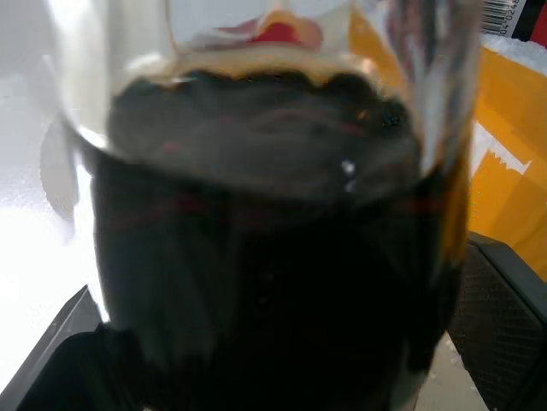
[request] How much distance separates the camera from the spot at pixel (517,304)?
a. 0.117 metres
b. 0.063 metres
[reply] b
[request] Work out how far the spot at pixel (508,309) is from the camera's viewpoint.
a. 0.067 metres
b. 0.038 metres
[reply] a
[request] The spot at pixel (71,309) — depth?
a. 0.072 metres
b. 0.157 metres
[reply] a
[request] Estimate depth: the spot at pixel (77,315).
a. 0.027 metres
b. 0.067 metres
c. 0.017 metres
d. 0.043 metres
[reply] b
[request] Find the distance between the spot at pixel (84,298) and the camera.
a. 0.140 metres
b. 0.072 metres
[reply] b
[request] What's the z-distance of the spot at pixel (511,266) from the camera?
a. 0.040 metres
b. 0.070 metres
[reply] b
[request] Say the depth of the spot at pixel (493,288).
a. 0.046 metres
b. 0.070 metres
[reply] b
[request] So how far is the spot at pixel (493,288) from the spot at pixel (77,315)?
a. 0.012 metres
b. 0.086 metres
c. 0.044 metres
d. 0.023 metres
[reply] b
